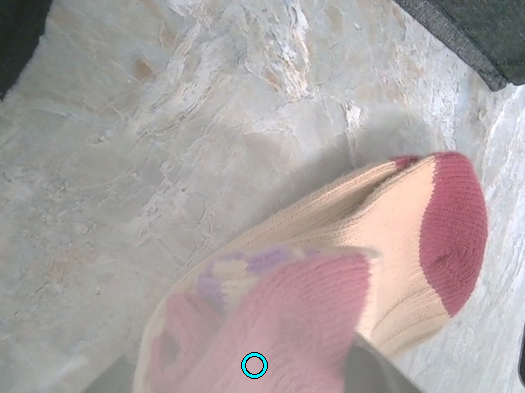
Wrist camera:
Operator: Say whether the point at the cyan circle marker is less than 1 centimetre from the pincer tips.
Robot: No.
